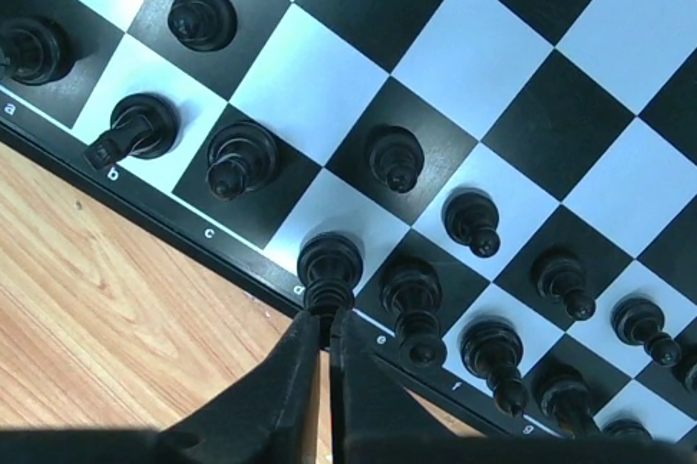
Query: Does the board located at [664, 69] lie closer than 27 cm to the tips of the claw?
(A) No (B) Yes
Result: B
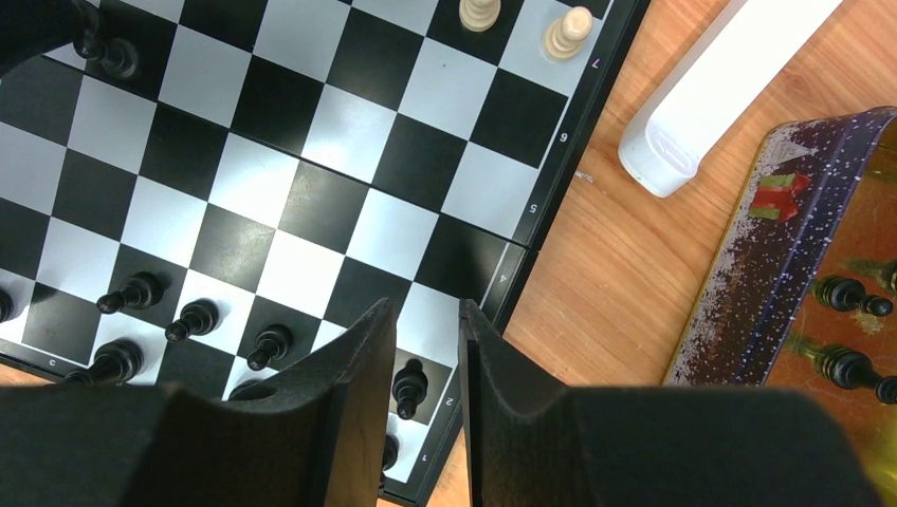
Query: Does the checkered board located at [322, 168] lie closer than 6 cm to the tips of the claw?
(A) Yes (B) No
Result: B
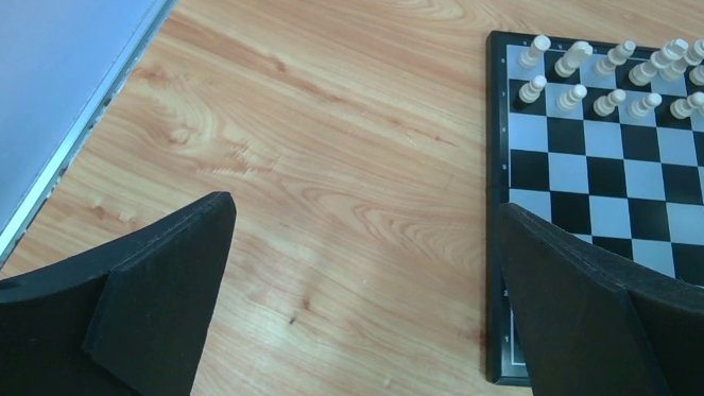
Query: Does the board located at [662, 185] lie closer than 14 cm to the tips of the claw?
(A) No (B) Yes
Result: A
